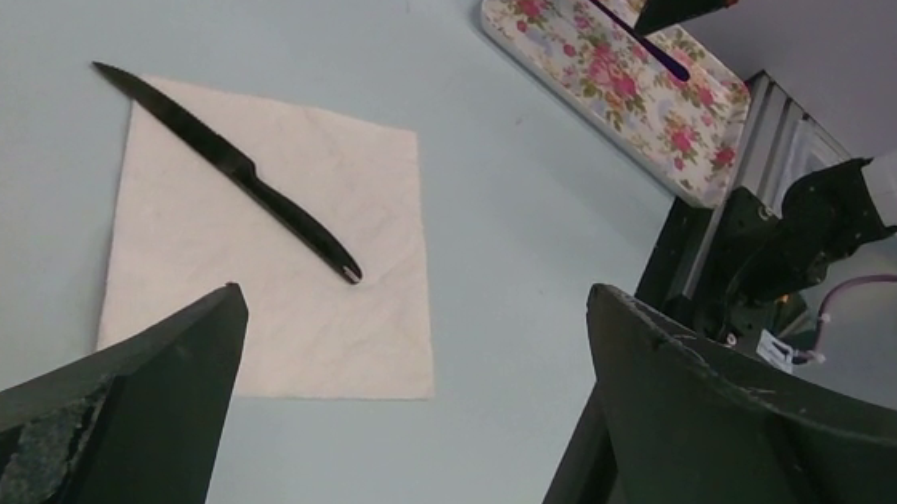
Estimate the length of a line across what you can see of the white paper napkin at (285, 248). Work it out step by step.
True size ≈ 19.8 cm
Edges: (116, 225), (425, 268)
Size in pixels = √((425 − 116)² + (268 − 225)²) = 312 px
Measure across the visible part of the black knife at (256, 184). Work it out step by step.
True size ≈ 20.3 cm
Edges: (119, 69), (361, 272)
Size in pixels = √((361 − 119)² + (272 − 69)²) = 316 px
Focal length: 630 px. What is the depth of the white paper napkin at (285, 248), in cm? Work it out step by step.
Depth = focal length × true size / size in pixels = 630 × 19.8 / 312 = 40.0 cm
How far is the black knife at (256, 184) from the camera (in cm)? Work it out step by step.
Depth = focal length × true size / size in pixels = 630 × 20.3 / 316 = 40.5 cm
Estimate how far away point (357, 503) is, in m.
0.36
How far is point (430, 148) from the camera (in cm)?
48.7
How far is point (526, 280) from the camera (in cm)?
47.5
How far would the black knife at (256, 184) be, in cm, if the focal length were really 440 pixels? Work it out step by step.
Depth = focal length × true size / size in pixels = 440 × 20.3 / 316 = 28.3 cm
